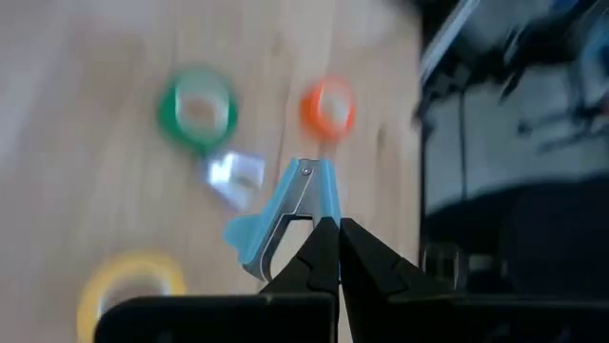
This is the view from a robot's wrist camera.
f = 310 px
Question: How far do you reckon the light blue staple remover at column 285, row 218 is from point column 383, row 213?
A: 94 millimeters B: 160 millimeters C: 273 millimeters
Answer: C

Question: How far do you reckon point column 384, row 238 is from point column 252, row 153?
A: 382 millimeters B: 194 millimeters
Answer: B

Question: How far do you reckon point column 426, row 252 is from point column 331, row 107?
A: 228 millimeters B: 422 millimeters
Answer: A

Question: How far do you reckon point column 497, row 75 is from point column 384, row 141?
A: 423 millimeters B: 914 millimeters
Answer: A

Question: is point column 384, row 238 nearer to camera compared to the light blue staple remover at column 285, row 218
A: Yes B: No
Answer: B

Question: camera to point column 331, row 107 distance pls
A: 480 millimeters B: 330 millimeters C: 699 millimeters D: 227 millimeters
Answer: B

Question: Which one is more in the foreground, point column 497, row 75 or point column 252, row 153?
A: point column 252, row 153 B: point column 497, row 75
Answer: A

